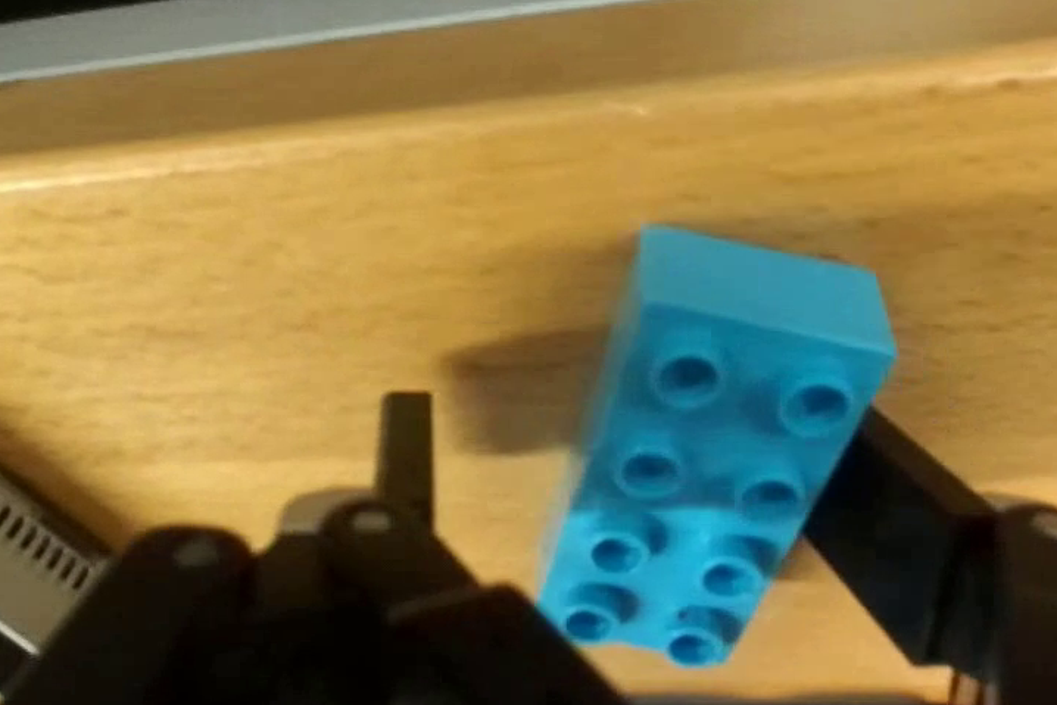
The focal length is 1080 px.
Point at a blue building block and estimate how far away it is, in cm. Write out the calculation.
Position in the image: (738, 423)
Edge pixels: (587, 417), (825, 488)
Span in the image = sqrt((825 - 587)**2 + (488 - 417)**2) = 248 px
True span ~ 3.4 cm
Depth = focal length * true span / span in the image = 1080 * 3.4 / 248 = 14.8 cm
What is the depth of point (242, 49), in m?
0.188
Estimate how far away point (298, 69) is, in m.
0.175
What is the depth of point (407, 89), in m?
0.159
